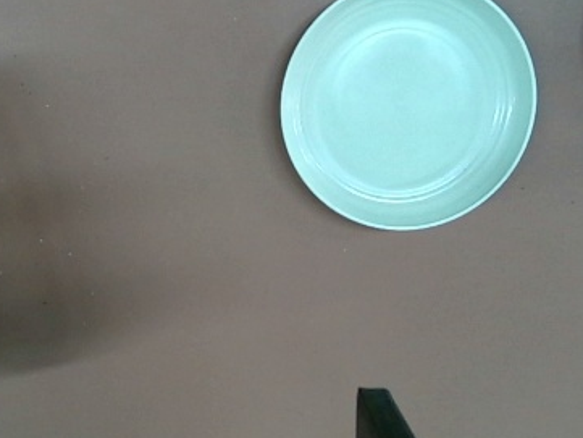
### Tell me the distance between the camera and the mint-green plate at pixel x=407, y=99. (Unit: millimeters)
513

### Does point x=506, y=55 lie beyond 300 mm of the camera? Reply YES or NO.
YES.

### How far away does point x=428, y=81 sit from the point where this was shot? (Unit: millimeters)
510

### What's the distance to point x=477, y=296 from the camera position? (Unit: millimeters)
572

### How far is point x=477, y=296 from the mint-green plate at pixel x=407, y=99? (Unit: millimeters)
186

